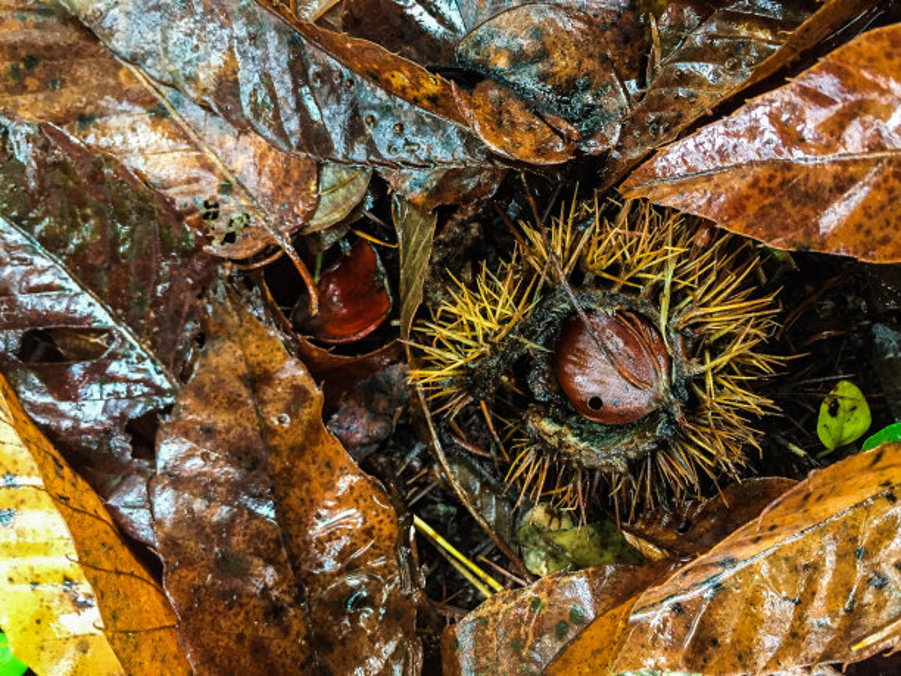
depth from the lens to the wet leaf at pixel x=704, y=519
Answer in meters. 0.259 metres
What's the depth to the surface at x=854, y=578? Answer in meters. 0.235 metres
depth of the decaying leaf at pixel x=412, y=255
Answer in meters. 0.253 metres
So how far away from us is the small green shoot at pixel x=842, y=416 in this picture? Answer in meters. 0.260 metres
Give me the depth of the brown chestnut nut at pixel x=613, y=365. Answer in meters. 0.248 metres
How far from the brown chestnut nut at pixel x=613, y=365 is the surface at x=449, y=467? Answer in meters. 0.045 metres
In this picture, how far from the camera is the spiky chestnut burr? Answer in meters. 0.245 metres
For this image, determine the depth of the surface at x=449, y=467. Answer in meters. 0.267 metres
